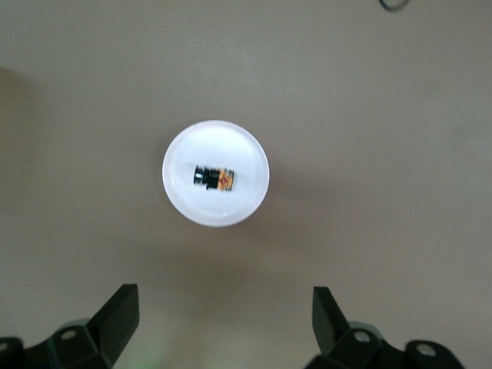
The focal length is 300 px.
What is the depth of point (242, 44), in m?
0.479
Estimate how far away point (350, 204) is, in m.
0.536
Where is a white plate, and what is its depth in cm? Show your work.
Location: (211, 144)
Edge pixels: (162, 173), (268, 173)
Apparent span = 268 − 162 = 106 px
True span ≈ 18.3 cm
Distance from the camera = focal length × true span / apparent span = 300 × 18.3 / 106 = 51.8 cm
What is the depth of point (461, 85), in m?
0.491
